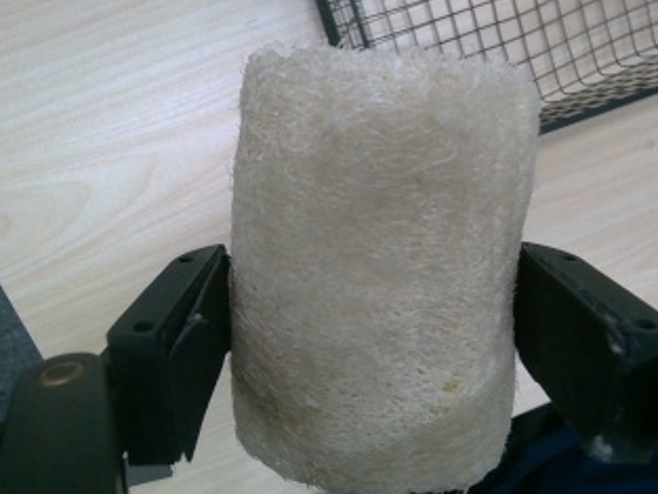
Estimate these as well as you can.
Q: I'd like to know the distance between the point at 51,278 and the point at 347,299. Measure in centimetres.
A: Estimated: 25.2 centimetres.
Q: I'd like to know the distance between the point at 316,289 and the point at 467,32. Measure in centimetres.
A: Estimated: 24.5 centimetres.
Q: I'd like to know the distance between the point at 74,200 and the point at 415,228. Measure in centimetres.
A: Estimated: 24.4 centimetres.
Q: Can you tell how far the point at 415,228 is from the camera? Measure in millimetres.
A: I'd say 74 millimetres.
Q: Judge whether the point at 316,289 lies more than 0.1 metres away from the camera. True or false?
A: False
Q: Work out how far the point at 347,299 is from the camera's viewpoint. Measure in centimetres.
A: 7.7 centimetres from the camera.
